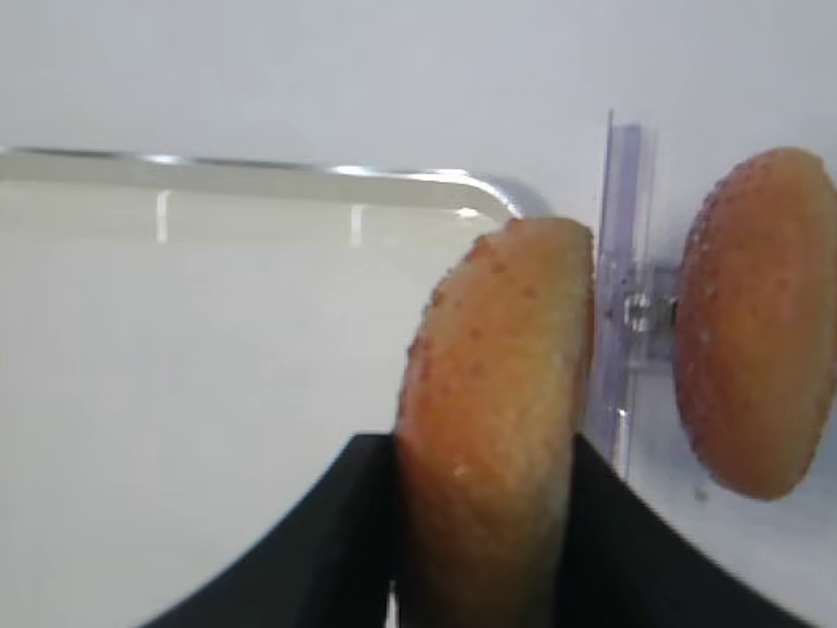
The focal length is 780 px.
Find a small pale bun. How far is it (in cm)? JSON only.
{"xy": [764, 285], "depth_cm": 17.3}
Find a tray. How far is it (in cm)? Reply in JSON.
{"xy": [186, 329], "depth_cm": 30.5}
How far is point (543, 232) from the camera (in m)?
0.12
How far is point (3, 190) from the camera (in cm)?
31.9
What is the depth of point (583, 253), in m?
0.12
